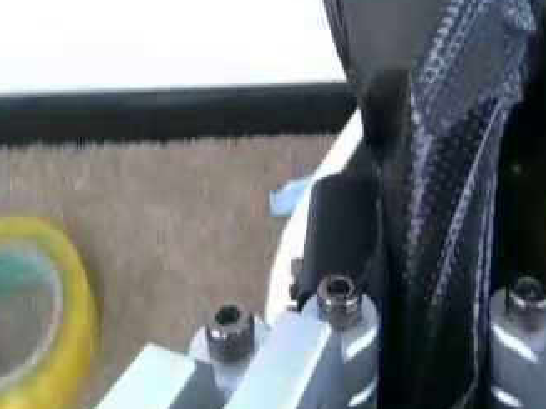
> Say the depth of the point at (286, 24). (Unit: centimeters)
The distance between the lens and the point at (286, 24) is 45.6 centimeters.
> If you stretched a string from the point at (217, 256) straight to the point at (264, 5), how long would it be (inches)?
The Euclidean distance from the point at (217, 256) to the point at (264, 5) measures 6.7 inches.
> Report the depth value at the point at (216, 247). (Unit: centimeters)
The range from the camera to the point at (216, 247) is 50.1 centimeters.
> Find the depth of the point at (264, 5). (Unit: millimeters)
Relative to the camera, the point at (264, 5) sits at a depth of 440 millimeters.
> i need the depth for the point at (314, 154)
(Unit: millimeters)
Along the camera's viewing axis, the point at (314, 154) is 542 millimeters out.
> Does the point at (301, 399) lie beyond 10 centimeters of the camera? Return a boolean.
false
